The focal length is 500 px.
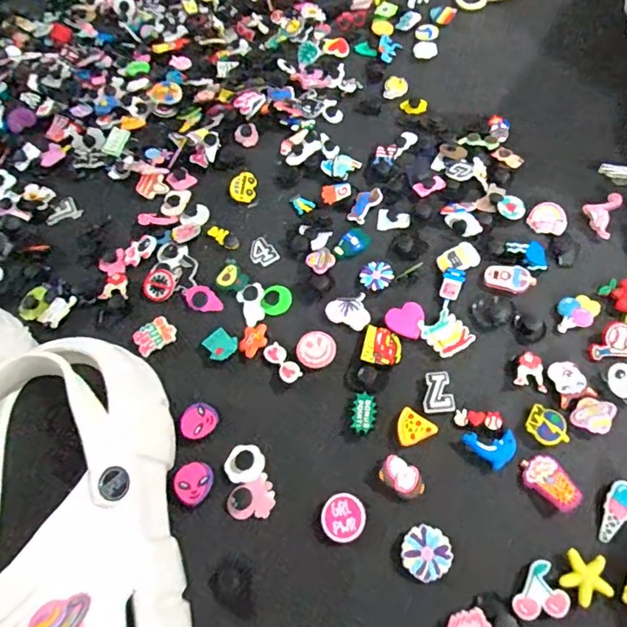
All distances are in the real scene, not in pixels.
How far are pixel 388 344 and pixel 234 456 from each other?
12.2 cm

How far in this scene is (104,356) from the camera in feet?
0.962

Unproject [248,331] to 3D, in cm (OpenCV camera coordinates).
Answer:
(-4.5, 1.1, 36.6)

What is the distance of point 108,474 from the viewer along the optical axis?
0.844 ft

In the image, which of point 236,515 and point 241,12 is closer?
point 236,515

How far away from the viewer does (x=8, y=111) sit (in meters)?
0.500

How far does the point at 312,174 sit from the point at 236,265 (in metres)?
0.109

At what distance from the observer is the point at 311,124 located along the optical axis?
45.5cm

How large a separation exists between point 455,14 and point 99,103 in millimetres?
386

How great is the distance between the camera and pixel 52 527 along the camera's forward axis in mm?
239

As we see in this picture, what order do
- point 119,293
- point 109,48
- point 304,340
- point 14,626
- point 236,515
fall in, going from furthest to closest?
point 109,48
point 119,293
point 304,340
point 236,515
point 14,626

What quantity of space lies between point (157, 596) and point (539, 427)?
227 millimetres

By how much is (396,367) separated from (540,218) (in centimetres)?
16.9

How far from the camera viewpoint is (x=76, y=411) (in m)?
0.262

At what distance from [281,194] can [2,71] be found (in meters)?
0.359

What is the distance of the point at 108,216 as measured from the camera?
0.436 metres

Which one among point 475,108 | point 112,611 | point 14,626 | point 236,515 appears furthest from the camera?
point 475,108

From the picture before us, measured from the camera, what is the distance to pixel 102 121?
0.480 meters

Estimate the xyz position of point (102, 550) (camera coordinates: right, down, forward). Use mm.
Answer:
(-96, 107, 251)

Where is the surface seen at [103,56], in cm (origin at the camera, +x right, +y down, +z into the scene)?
(-22.5, -27.8, 52.9)

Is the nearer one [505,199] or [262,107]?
[505,199]

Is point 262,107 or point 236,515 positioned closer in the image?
point 236,515

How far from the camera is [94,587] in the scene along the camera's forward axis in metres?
0.244
